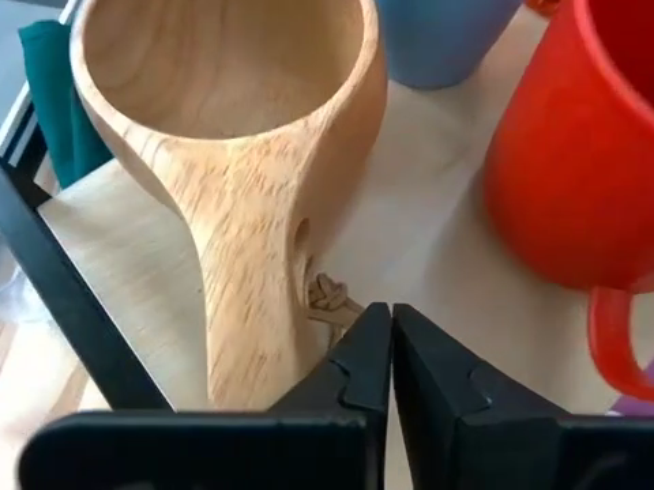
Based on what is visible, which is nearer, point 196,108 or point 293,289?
point 293,289

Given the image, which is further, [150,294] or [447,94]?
[447,94]

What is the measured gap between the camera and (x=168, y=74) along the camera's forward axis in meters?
0.156

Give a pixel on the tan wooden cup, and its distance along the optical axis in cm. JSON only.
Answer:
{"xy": [239, 150], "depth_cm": 10.4}

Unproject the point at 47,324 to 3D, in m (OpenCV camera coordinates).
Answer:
(-0.187, 0.054, 0.307)

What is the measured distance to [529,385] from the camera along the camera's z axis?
0.145 metres

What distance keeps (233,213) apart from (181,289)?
75 millimetres

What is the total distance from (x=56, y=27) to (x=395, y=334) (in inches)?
15.58

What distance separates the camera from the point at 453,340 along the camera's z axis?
0.080 m

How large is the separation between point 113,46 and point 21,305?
0.800 feet

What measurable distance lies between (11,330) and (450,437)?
13.23 inches

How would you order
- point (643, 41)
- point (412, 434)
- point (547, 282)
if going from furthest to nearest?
point (547, 282) → point (643, 41) → point (412, 434)

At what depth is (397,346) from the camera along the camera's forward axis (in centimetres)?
8.8

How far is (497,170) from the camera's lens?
0.144 m

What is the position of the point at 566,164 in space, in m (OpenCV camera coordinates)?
(0.059, -0.020, 0.105)

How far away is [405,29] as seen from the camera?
0.162 meters

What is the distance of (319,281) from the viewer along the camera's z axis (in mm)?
158

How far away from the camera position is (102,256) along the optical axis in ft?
0.556
